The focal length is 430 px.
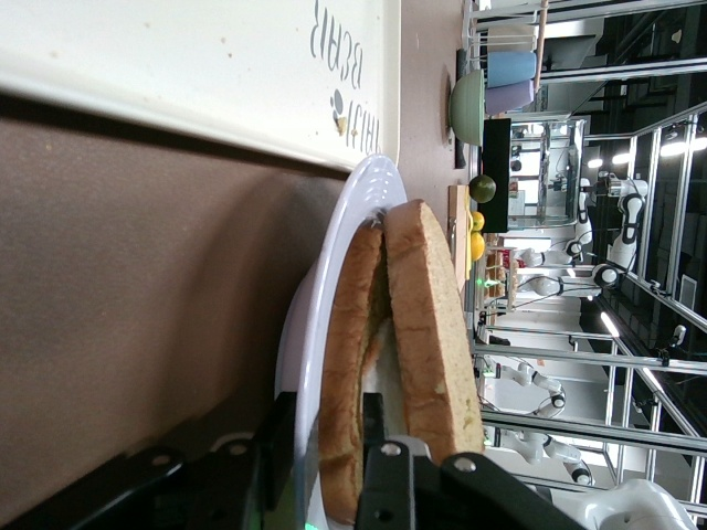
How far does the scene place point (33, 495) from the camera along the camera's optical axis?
0.293 ft

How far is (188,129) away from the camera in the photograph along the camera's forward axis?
116mm

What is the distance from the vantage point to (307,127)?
20.7 cm

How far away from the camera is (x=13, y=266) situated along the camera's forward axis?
0.275ft

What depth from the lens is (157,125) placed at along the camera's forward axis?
10.5 centimetres

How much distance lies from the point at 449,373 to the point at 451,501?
81 millimetres

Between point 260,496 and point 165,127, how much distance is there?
0.10 m

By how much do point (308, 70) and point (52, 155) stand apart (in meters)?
0.14

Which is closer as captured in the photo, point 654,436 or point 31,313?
point 31,313

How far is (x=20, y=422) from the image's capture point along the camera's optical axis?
86mm

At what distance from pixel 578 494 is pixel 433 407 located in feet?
2.22

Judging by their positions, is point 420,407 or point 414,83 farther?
point 414,83

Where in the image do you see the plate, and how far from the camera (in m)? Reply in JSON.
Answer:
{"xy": [344, 215], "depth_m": 0.155}

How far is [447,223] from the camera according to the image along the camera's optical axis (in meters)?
0.82

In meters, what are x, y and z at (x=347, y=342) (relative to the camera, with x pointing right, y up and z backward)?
(-0.004, -0.032, -0.187)

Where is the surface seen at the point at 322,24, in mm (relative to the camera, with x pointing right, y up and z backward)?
(-18, 125, -217)

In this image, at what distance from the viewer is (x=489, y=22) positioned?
1.01 metres

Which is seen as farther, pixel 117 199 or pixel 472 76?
pixel 472 76
